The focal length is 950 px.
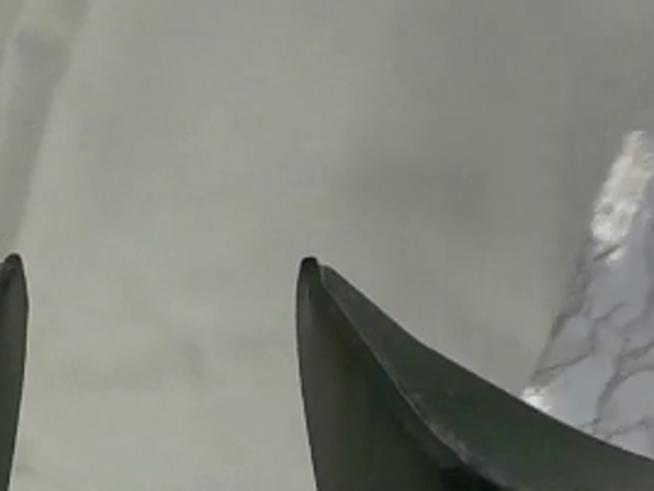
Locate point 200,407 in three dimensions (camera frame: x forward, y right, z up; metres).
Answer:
(0.279, -0.037, -0.047)

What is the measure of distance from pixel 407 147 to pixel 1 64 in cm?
11.8

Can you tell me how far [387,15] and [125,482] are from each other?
0.159m

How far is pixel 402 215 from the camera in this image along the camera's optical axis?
0.829ft

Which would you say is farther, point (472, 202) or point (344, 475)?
point (472, 202)

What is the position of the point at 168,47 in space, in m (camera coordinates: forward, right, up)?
(0.249, -0.042, 0.053)

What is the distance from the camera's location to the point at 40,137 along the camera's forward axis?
0.267 m

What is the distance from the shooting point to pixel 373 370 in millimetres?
103

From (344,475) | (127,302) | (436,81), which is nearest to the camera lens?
(344,475)

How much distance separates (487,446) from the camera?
0.084 metres

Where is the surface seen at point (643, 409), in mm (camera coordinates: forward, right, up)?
(257, 77, -40)

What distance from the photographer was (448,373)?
104 millimetres

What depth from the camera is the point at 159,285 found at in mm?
272

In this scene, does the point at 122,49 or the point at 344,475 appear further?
the point at 122,49

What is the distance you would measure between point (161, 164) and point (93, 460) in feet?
0.317

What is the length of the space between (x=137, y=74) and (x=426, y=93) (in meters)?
0.077

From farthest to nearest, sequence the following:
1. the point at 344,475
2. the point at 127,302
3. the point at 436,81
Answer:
the point at 127,302, the point at 436,81, the point at 344,475

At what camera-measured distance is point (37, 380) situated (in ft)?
0.942

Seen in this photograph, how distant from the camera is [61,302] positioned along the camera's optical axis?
27.9cm

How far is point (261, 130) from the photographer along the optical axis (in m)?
0.252

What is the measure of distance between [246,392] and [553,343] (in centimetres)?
8.4

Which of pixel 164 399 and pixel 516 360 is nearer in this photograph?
pixel 516 360
